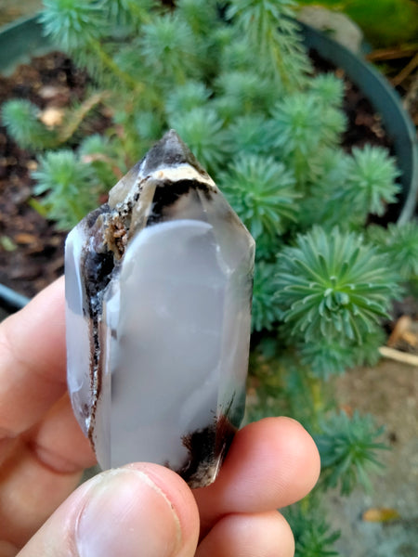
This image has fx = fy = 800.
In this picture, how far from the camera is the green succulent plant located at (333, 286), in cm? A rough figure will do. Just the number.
27

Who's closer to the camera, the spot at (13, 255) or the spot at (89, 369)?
spot at (89, 369)

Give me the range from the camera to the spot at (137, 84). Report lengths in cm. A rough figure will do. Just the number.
37

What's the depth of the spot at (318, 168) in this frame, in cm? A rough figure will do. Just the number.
34

